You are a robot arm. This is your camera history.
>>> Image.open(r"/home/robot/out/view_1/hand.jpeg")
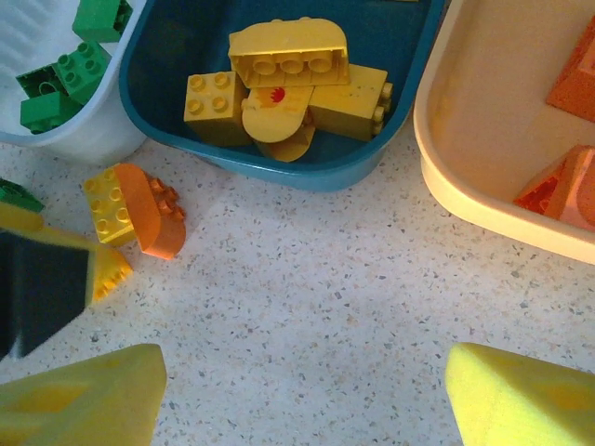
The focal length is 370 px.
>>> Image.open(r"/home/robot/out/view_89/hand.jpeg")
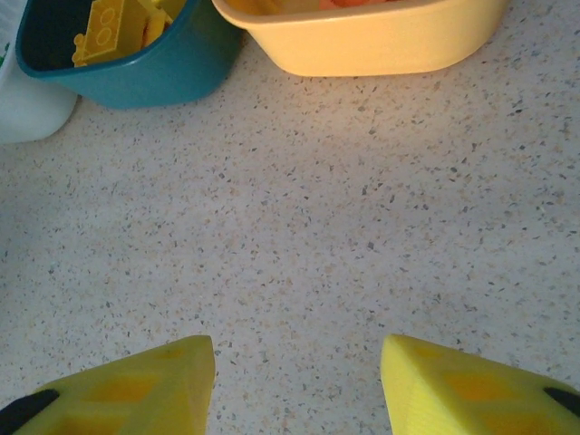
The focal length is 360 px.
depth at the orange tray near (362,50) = 7 inches
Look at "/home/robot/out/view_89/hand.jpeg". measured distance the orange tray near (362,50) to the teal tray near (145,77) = 5 inches
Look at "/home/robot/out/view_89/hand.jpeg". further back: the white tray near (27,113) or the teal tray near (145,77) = the white tray
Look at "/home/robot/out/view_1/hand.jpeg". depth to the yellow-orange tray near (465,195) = 6 inches
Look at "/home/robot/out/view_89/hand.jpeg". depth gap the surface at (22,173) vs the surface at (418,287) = 6 inches
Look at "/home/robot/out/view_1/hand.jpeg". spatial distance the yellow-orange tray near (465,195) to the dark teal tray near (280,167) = 3 inches
